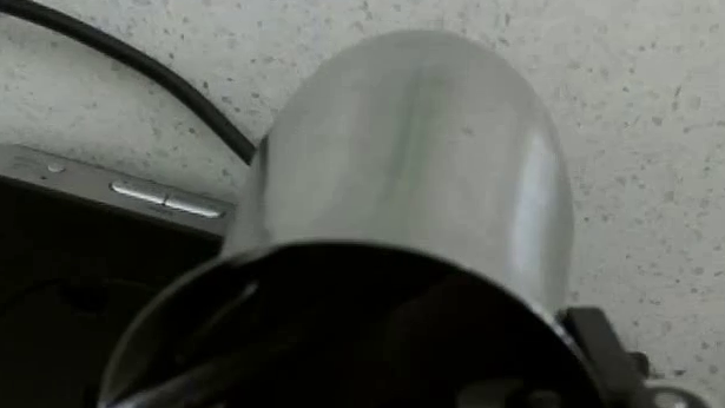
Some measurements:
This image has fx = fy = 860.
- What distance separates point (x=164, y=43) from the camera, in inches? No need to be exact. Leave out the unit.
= 12
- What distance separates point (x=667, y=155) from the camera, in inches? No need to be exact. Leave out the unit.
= 12
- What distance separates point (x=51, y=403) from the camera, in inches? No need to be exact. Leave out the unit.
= 13
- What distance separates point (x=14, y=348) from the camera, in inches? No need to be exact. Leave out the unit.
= 13
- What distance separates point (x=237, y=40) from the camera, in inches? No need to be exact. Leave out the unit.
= 12
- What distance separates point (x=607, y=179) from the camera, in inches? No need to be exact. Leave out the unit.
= 13
